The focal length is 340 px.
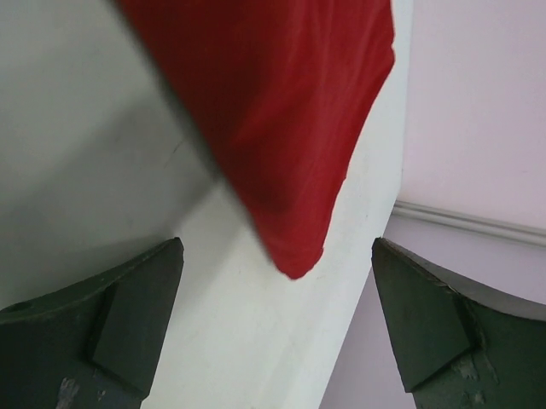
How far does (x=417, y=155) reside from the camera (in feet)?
2.159

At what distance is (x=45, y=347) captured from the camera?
65 millimetres

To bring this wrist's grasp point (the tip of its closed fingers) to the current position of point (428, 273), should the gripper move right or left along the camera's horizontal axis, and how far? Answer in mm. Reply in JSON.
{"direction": "right", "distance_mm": 47}

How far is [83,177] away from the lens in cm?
11.6

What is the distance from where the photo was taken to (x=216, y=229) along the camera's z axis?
0.186m

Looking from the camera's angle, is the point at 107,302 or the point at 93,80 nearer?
the point at 107,302

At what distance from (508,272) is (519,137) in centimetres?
24.2

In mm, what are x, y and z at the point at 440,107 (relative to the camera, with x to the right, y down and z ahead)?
(277, -155, 565)

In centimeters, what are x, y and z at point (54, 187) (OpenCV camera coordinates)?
(-7.1, -0.4, 10.8)

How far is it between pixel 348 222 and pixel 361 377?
0.295 m

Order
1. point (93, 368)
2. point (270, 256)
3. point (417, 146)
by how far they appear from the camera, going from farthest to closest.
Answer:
point (417, 146)
point (270, 256)
point (93, 368)

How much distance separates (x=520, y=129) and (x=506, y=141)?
3.0cm

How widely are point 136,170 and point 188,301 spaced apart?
0.259ft

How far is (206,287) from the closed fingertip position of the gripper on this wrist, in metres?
0.063

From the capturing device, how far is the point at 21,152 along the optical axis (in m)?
0.098

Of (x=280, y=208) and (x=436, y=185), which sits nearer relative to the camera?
(x=280, y=208)

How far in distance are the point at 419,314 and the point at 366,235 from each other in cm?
43.3

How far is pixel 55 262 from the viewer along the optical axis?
0.113 meters

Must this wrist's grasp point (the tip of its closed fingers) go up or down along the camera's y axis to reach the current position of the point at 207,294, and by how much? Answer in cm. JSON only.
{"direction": "down", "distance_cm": 3.7}

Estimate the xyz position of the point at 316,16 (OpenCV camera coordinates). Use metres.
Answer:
(0.022, -0.098, 0.180)

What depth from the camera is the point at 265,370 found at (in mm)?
288

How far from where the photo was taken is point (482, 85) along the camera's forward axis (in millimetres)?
507

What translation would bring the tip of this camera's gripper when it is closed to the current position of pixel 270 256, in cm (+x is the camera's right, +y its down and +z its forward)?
(-0.3, 2.4, 9.7)

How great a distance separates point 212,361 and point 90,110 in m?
0.167

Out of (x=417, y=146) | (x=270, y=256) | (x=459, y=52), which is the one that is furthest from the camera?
(x=417, y=146)

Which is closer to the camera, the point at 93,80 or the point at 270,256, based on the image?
the point at 93,80

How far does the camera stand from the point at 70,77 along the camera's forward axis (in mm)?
106
